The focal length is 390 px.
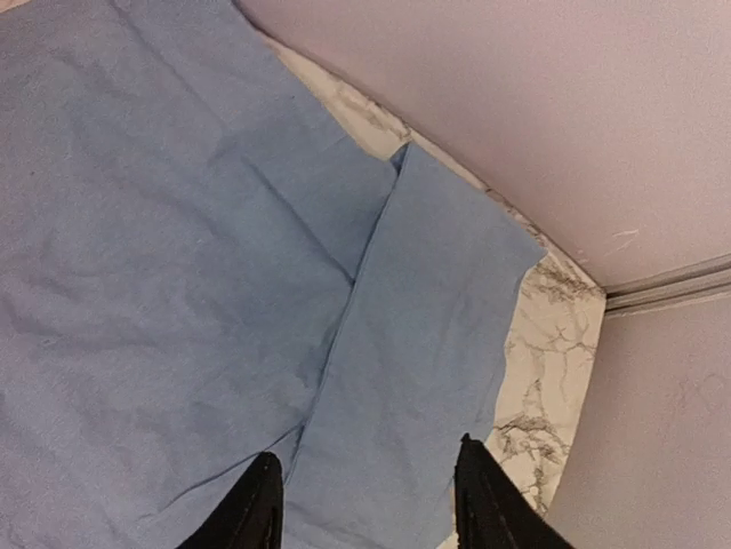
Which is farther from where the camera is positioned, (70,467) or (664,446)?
(664,446)

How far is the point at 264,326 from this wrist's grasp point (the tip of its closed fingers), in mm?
205

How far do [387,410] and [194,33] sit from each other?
391 millimetres

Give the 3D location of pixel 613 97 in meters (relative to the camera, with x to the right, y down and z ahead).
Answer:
(0.216, -0.146, 0.259)

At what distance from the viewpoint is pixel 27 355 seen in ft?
0.690

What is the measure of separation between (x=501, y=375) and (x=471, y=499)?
30.9 centimetres

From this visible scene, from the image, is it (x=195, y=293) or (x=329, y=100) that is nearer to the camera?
(x=195, y=293)

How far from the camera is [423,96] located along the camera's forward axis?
14.13 inches

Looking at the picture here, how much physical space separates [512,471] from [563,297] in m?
0.207

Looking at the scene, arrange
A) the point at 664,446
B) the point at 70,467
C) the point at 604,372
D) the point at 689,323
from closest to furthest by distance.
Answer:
the point at 70,467 < the point at 664,446 < the point at 689,323 < the point at 604,372

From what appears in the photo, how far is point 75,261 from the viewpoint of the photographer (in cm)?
23.9

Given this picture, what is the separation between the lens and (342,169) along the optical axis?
34.1 centimetres

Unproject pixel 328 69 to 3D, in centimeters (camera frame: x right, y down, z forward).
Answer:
(-2.8, -20.5, 36.3)

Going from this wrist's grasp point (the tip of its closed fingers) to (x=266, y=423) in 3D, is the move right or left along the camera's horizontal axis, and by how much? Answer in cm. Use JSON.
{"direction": "left", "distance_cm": 6.7}

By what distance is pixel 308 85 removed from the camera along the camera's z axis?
0.349 meters

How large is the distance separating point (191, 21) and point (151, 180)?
7.24 inches

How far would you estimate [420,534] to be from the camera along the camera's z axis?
0.961ft

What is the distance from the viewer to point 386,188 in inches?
13.94

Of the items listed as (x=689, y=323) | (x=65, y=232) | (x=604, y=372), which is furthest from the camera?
(x=604, y=372)

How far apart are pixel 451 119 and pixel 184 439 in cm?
36.9

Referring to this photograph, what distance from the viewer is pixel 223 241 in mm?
287

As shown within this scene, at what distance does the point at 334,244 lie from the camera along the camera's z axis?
32.2cm

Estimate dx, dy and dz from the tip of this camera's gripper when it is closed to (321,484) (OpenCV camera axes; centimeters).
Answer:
(-2.8, 11.2, 18.1)

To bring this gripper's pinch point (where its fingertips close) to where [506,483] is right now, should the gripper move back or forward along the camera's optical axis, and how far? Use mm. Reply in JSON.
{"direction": "back", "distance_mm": 20}

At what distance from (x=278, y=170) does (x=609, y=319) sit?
0.460 m

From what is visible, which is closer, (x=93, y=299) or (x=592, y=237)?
(x=93, y=299)

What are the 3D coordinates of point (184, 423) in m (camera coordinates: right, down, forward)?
(-0.122, 0.107, 0.247)
